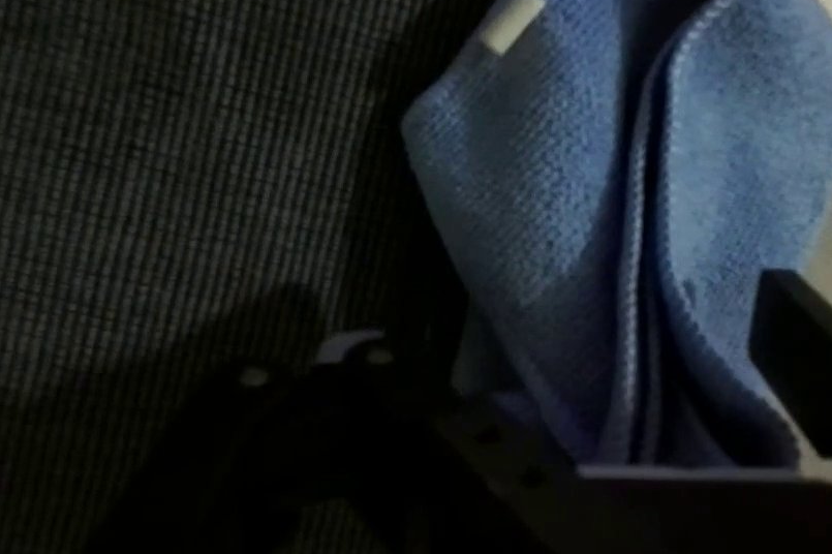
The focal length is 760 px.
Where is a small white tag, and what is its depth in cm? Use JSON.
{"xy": [515, 18], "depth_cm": 15.2}
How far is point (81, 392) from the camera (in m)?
0.174
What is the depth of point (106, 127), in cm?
16.7
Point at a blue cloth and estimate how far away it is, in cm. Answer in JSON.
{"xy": [629, 145], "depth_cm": 15.6}
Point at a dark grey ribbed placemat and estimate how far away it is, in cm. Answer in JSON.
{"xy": [115, 64], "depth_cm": 16.5}
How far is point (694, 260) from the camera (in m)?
0.159
